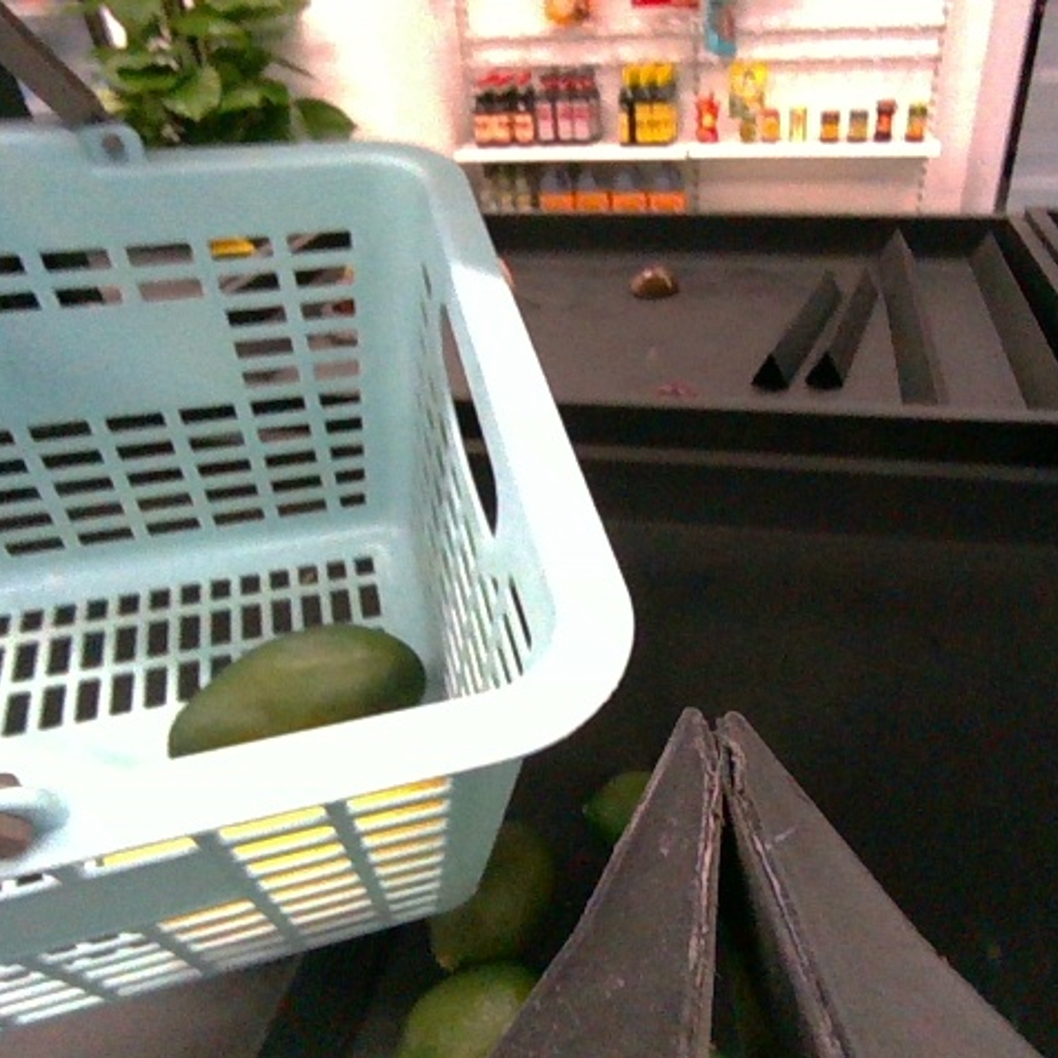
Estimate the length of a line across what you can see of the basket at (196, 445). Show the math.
Physical size ~ 29.2 cm
Opposite edges: (280, 147), (280, 954)
Size in the image = 954 - 147 = 807 px
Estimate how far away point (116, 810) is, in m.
0.15
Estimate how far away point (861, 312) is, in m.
1.22
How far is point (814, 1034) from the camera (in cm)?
6.4
